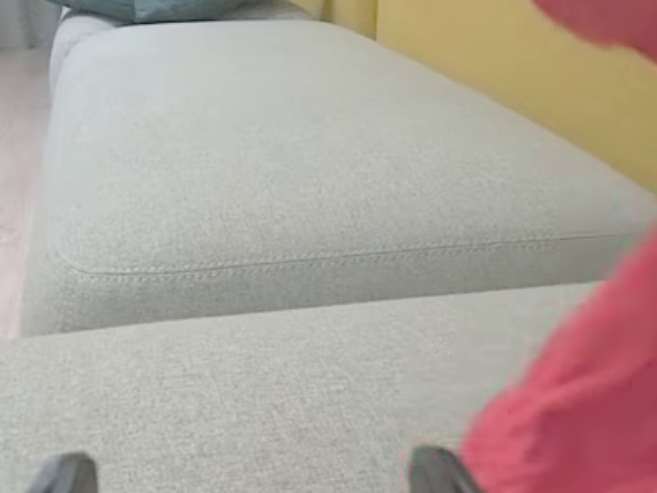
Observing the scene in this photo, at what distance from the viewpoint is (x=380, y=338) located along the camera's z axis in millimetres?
406

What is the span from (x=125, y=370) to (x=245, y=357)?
5.9 centimetres

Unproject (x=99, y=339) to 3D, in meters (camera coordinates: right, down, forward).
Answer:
(-0.121, 0.048, 0.410)

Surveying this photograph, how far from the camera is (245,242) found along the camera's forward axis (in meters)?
0.61

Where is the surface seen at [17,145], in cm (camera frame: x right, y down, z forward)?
(-83.6, -27.3, 214.2)

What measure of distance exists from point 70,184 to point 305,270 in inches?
10.41

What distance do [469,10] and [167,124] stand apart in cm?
56.1

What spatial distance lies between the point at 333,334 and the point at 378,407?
3.32 inches

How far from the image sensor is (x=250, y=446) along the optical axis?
306 millimetres

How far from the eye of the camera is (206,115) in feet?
2.80

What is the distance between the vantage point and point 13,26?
3496 millimetres

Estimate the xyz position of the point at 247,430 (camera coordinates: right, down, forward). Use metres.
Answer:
(-0.033, 0.075, 0.315)

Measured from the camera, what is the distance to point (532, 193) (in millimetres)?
698

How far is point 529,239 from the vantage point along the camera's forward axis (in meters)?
0.65

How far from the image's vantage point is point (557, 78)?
98.6cm

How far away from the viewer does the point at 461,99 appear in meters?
0.99
